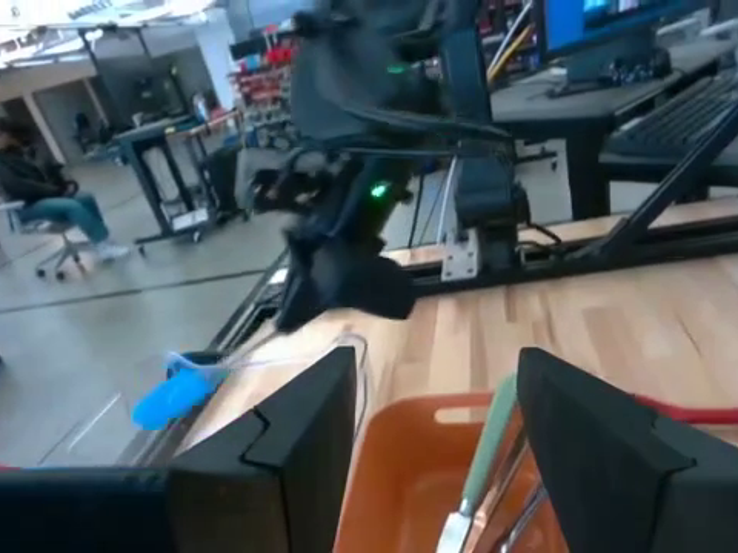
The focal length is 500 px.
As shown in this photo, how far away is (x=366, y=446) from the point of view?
1.203ft

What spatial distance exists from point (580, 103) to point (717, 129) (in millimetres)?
413

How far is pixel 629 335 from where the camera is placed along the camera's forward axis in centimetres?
51.7

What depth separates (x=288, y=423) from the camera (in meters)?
0.071

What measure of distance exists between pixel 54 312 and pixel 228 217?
1.661m

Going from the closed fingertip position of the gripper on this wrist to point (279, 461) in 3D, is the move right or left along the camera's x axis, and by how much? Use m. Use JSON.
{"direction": "left", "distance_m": 0.026}

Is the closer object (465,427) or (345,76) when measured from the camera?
(345,76)

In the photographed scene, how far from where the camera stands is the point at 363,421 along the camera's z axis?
51.0 centimetres

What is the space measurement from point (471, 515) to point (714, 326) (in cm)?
35.4

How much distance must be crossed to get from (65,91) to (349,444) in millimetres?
6417

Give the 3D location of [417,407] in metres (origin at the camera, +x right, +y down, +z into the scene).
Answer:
(0.039, 0.105, 0.394)

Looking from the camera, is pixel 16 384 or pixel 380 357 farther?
pixel 16 384

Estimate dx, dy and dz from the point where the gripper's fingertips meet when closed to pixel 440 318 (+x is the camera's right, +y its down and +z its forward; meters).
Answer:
(0.079, 0.035, 0.539)

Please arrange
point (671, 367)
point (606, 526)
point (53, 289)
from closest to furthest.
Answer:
point (606, 526)
point (671, 367)
point (53, 289)

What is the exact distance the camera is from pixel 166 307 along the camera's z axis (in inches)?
127.22

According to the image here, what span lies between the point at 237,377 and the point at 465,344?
29.4cm

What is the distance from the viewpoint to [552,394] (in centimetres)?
8.5

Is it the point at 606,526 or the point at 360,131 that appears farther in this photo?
the point at 360,131

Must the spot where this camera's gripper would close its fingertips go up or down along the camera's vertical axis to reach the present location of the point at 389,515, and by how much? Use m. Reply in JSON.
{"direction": "down", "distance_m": 0.160}

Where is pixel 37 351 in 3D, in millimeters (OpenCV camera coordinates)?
(-2029, 458, 3127)

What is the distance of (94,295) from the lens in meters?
3.762

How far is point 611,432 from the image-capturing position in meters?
0.067

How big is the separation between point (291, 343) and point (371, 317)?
0.379 feet

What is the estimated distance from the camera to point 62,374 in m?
2.771

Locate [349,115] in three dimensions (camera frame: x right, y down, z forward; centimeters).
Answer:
(-1.0, -8.7, 27.0)

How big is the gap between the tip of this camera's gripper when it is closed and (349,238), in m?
0.242

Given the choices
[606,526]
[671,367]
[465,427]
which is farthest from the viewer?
[671,367]
